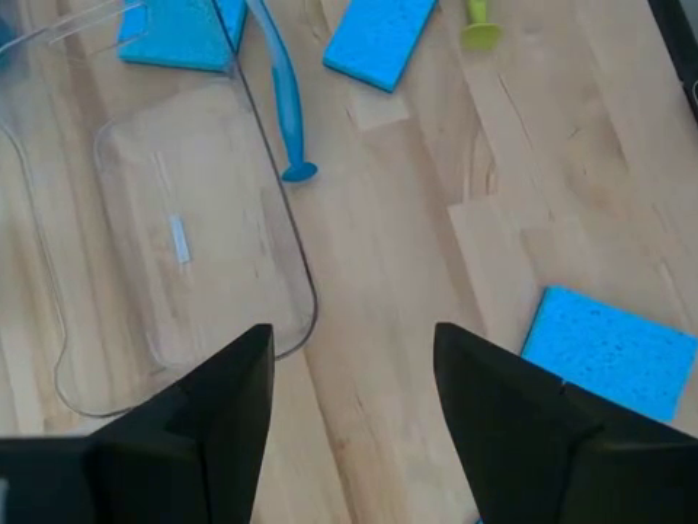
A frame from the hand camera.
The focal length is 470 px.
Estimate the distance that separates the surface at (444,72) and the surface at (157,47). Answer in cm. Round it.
roughly 24 centimetres
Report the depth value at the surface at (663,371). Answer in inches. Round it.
Its depth is about 13 inches.
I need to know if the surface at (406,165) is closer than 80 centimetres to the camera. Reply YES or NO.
YES
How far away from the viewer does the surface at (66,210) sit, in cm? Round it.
Somewhere near 39 centimetres.
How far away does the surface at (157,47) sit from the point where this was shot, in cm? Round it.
Somewhere near 39 centimetres.
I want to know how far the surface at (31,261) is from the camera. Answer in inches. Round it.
Around 15 inches.
